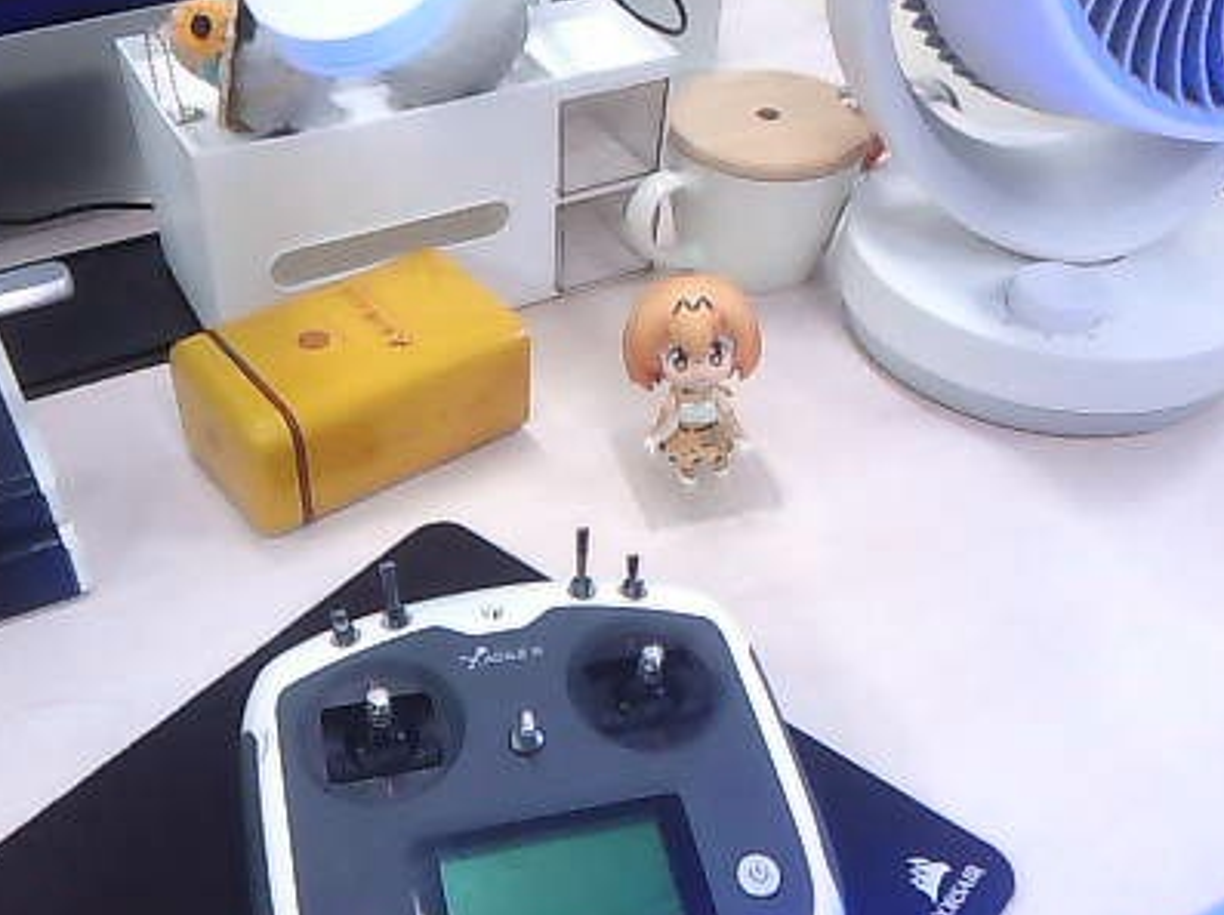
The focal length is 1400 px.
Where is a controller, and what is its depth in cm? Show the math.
Location: (538, 848)
Edge pixels: (250, 861), (790, 747)
Size in the image = sqrt((790 - 250)^2 + (861 - 747)^2) = 552 px
Actual size ≈ 17.2 cm
Distance = focal length * actual size / size in the image = 1400 * 17.2 / 552 = 43.6 cm
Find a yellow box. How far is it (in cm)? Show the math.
Location: (340, 392)
Edge pixels: (192, 452), (518, 322)
Size in the image = sqrt((518 - 192)^2 + (452 - 322)^2) = 351 px
Actual size ≈ 15.2 cm
Distance = focal length * actual size / size in the image = 1400 * 15.2 / 351 = 60.6 cm
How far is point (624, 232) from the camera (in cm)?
70.7
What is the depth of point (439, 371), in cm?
58.7
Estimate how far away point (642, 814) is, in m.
0.430
